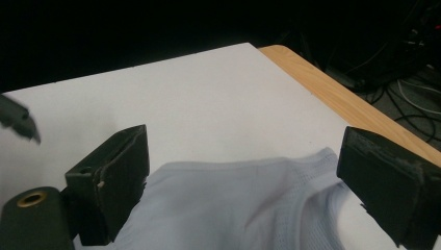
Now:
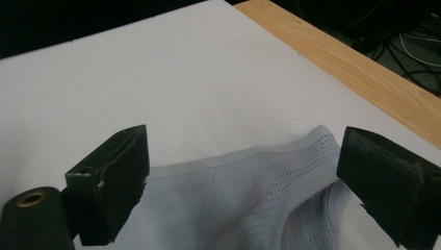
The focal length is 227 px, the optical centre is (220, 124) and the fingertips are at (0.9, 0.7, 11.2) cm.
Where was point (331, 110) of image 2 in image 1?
[335, 138]
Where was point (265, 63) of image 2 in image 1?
[285, 98]
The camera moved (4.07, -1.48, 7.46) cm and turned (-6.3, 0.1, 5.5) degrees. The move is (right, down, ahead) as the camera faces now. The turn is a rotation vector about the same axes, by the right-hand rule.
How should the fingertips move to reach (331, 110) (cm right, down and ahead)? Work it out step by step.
Match in image 1: (335, 138)
Lens distortion: small
Without the rotation = (335, 138) rotated by (6.3, -0.1, -5.5) degrees = (334, 102)
Shift in y = 102 - 110 = -8 px, too small to triangulate
Estimated depth ≈ 23.1 cm
Right of the camera = (x - centre x) × depth / focal length = (331 - 220) × 23.1 / 227 = 11.3 cm
Down from the camera = (y - centre y) × depth / focal length = (110 - 124) × 23.1 / 227 = -1.4 cm
Offset = (right, down, depth) - fingertips = (11.3, -1.4, 23.1) - (0.9, 0.7, 11.2) = (10.4, -2.1, 11.9) cm
Between the fingers? no
